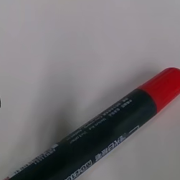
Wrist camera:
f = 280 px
Tell me how far into the scene the red marker at (87, 145) sits, measured from the camera.
A. 13.2 cm
B. 7.2 cm
A
Guess how far point (94, 59) is from the lens.
A. 4.1 cm
B. 10.6 cm
C. 6.6 cm
D. 17.2 cm
D
Tell me which of point (131, 69) and point (47, 136) is more distant from the lens.
A. point (131, 69)
B. point (47, 136)
A
What depth would a depth sensor at the camera report for point (82, 114)?
A. 6.4 cm
B. 9.9 cm
C. 15.2 cm
D. 4.2 cm
C
How far does the red marker at (87, 145) sit from point (84, 146)?
0.1 cm
